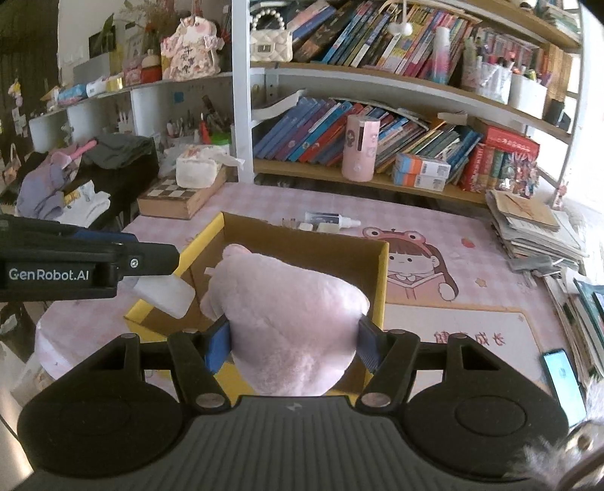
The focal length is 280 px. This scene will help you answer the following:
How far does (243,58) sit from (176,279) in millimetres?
626

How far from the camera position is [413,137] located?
67.7cm

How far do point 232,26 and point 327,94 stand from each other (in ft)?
1.30

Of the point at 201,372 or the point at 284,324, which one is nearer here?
the point at 201,372

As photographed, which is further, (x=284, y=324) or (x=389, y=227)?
(x=389, y=227)

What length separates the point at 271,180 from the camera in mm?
821

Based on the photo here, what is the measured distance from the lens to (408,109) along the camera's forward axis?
2.464 ft

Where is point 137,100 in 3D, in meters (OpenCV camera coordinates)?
(-0.520, -0.505, 0.744)

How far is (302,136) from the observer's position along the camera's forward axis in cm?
74.8

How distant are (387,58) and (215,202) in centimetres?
58.2

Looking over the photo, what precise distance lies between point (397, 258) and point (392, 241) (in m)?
0.06

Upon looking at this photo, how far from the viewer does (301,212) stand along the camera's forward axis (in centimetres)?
64.4

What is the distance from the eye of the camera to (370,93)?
29.90 inches

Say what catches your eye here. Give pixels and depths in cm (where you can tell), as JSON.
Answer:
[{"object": "phone", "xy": [561, 377]}, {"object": "pink plush toy", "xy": [291, 314], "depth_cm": 11.7}]

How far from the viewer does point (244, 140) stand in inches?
27.47

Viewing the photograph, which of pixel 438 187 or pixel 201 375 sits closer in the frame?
pixel 201 375

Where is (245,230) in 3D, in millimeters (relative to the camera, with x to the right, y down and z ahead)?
(-65, -29, 392)

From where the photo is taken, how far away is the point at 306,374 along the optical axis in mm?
114
